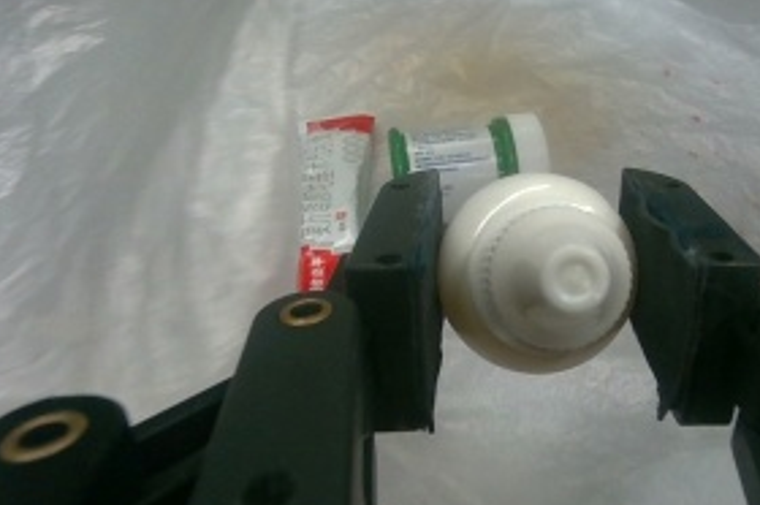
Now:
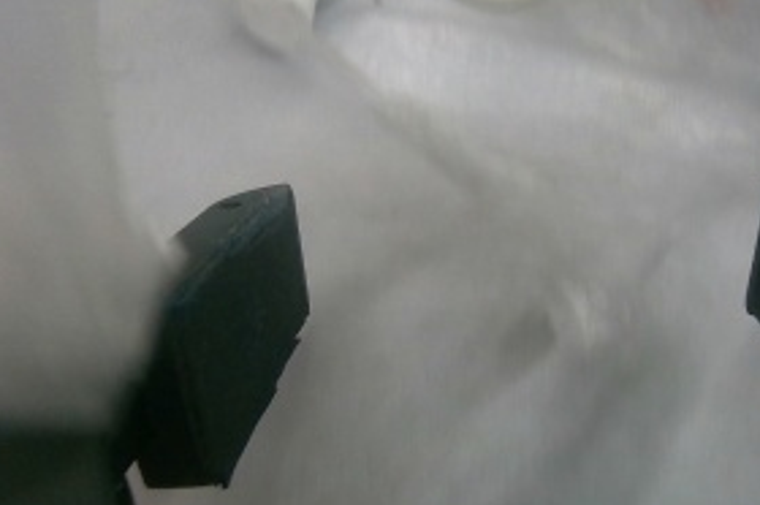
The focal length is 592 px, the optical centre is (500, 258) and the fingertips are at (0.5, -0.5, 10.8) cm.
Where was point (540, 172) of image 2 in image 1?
[526, 447]
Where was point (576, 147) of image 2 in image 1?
[545, 419]
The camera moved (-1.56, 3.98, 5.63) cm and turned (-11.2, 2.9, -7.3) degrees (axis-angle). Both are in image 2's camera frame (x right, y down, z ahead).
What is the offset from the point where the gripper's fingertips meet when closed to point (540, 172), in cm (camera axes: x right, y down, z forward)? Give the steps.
In image 1: (526, 447)
Lens distortion: small
Without the rotation = (526, 447) rotated by (11.2, -2.9, 7.3) degrees = (480, 326)
Disparity in y = 326 - 172 = 154 px
Pixels from centre = 326 - 258 = 68 px
Depth = (focal length * move down - pixels from centre * move ahead) / disparity = (592 * 3.98 - 68 * 5.63) / 154 = (2356.16 - 382.84) / 154 = 1973.32 / 154 = 12.8 cm
Right of the camera = (x - centre x) * depth / focal length = (540 - 500) * 12.8 / 592 = 0.9 cm
Down from the camera = (y - centre y) * depth / focal length = (172 - 258) * 12.8 / 592 = -1.9 cm
From the fingertips = (right, down, depth) - fingertips = (0.9, -1.9, 12.8) - (0.5, -0.5, 10.8) = (0.4, -1.4, 2.0) cm
Would the fingertips close on that exact spot? no
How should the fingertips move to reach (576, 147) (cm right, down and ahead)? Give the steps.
In image 1: (545, 419)
Lens distortion: small
Without the rotation = (545, 419) rotated by (11.2, -2.9, 7.3) degrees = (501, 302)
Disparity in y = 302 - 147 = 155 px
Pixels from centre = 302 - 258 = 44 px
Depth = (focal length * move down - pixels from centre * move ahead) / disparity = (592 * 3.98 - 44 * 5.63) / 155 = (2356.16 - 247.72) / 155 = 2108.44 / 155 = 13.6 cm
Right of the camera = (x - centre x) * depth / focal length = (576 - 500) * 13.6 / 592 = 1.7 cm
Down from the camera = (y - centre y) * depth / focal length = (147 - 258) * 13.6 / 592 = -2.5 cm
From the fingertips = (right, down, depth) - fingertips = (1.7, -2.5, 13.6) - (0.5, -0.5, 10.8) = (1.2, -2.0, 2.8) cm
Would the fingertips close on that exact spot? no
